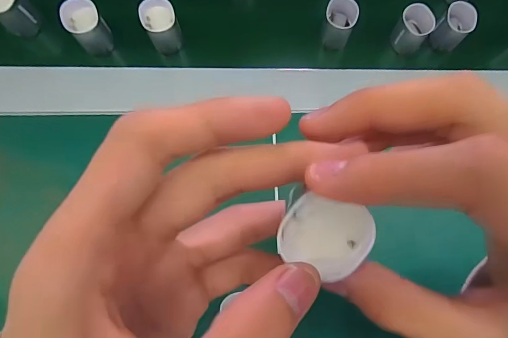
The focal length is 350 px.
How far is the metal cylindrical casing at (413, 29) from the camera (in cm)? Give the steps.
Endpoints: (429, 7), (394, 50)
Actual span: about 5.3 cm
Apparent span = sqrt((429 - 394)^2 + (50 - 7)^2) = 55 px
Depth = focal length * actual span / apparent span = 350 * 5.3 / 55 = 33.7 cm
